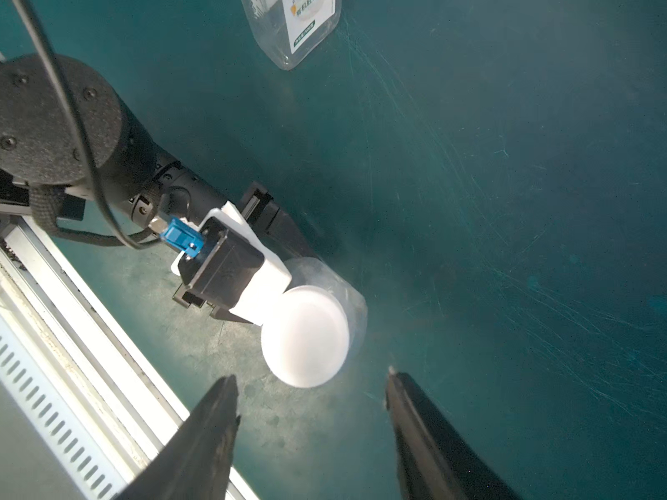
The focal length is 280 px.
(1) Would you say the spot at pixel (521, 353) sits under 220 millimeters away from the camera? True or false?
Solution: false
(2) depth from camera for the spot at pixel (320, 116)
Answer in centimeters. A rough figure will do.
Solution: 30 centimeters
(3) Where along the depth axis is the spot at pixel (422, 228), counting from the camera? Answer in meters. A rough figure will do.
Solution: 0.30 meters
